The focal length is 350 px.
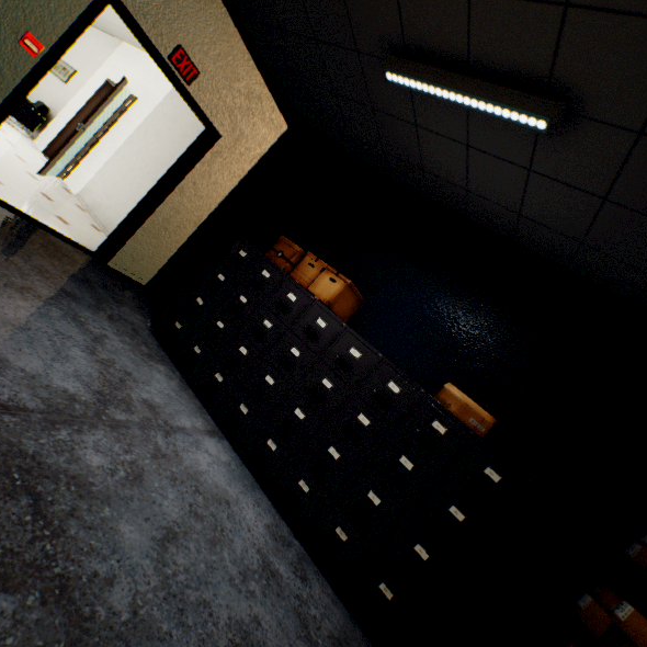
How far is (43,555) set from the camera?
3.67ft

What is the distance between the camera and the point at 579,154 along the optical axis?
2113mm

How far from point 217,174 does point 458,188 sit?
3.05 metres

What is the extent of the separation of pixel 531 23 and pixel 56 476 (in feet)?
9.75

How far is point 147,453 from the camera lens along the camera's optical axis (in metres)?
1.93

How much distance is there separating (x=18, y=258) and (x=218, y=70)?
2.87 metres

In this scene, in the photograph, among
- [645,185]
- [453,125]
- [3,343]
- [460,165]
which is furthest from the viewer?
[460,165]

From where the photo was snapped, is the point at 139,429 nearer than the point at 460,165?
Yes

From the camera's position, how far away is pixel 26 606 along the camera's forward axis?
976mm

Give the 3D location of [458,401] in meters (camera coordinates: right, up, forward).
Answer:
(0.92, -0.54, 2.38)

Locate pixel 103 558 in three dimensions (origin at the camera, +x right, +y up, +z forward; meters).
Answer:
(-0.81, -0.87, 1.26)

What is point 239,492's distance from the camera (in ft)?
7.54

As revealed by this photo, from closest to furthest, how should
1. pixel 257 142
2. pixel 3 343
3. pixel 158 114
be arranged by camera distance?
pixel 3 343, pixel 257 142, pixel 158 114

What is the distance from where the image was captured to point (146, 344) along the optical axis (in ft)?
10.4

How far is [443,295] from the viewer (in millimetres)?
3310

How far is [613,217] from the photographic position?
7.51 feet

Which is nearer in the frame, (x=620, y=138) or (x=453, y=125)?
(x=620, y=138)

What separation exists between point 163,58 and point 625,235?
4264mm

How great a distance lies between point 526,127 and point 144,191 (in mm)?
5488

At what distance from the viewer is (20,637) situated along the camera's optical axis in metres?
0.91

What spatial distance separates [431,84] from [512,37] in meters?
0.55

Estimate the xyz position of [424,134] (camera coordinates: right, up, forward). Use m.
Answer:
(0.84, 1.56, 2.97)

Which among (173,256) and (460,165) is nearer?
(460,165)
